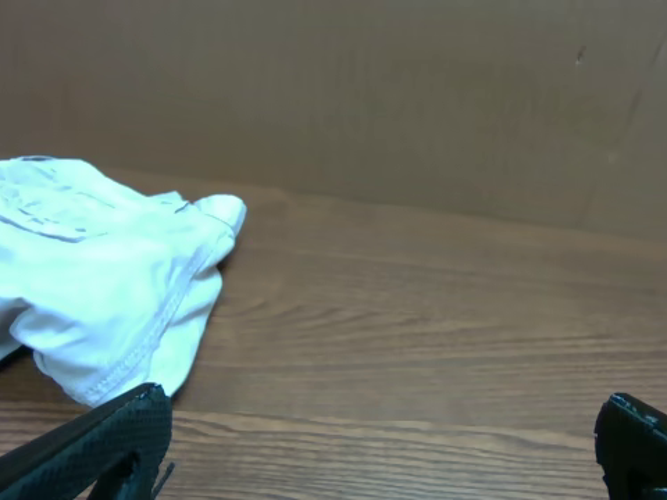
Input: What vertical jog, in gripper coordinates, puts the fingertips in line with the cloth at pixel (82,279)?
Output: Down by 58 mm
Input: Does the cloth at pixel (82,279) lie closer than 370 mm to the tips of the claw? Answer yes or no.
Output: Yes
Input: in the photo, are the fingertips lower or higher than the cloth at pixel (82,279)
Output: Lower
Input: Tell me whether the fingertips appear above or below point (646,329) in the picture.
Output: Below
